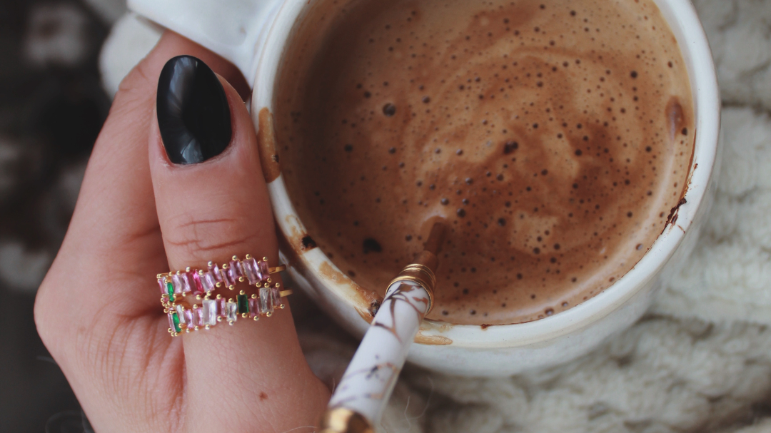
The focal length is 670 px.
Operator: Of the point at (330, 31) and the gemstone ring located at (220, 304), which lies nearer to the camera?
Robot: The gemstone ring located at (220, 304).
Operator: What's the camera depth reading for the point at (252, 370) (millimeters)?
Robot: 110 millimetres.
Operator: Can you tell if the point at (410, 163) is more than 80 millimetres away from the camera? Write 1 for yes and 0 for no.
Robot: 1
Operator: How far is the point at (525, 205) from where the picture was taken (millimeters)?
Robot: 124 millimetres.
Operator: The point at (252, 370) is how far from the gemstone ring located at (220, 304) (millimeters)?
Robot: 12 millimetres.
